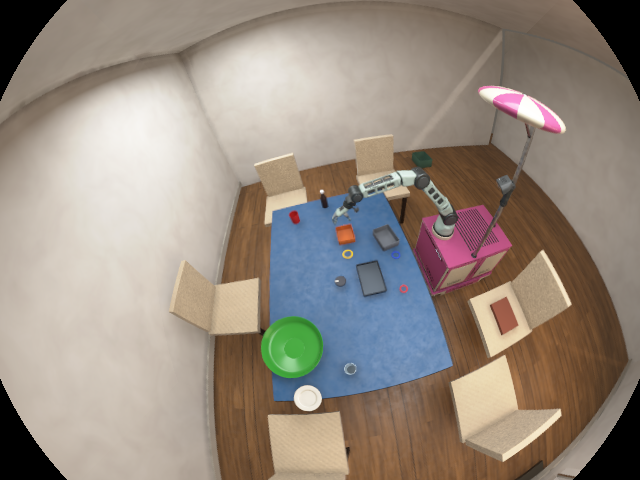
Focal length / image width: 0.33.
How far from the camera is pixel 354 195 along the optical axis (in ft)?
3.785

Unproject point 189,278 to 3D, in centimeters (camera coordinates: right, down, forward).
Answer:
(-102.7, 30.3, 141.6)

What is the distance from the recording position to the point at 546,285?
31.17 inches

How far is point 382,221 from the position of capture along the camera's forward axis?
1.549 meters

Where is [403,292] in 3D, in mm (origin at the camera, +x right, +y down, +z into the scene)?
(501, 315, 1167)

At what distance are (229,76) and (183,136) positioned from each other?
113.6 cm

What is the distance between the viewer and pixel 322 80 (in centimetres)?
242.2

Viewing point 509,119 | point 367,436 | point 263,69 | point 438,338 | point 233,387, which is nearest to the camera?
point 438,338

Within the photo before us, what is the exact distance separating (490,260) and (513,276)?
32.28 inches

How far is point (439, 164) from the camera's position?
10.054 ft

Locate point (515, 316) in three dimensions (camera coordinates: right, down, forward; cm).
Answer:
(150.2, 58.8, 103.8)

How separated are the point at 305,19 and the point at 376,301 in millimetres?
3342

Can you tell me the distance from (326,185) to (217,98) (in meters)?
2.210

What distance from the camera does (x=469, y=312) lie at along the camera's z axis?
5.266 ft

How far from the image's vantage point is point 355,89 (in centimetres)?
256.2

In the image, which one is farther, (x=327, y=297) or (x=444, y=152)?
(x=444, y=152)

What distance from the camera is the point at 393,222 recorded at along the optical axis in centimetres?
152.2

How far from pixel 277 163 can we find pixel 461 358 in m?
2.654

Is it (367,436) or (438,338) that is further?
(367,436)

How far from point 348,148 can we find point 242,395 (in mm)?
3778

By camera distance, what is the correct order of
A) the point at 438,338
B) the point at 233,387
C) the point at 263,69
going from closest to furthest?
the point at 438,338
the point at 233,387
the point at 263,69

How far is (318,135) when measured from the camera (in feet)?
10.260

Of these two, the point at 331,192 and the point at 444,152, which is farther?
the point at 444,152
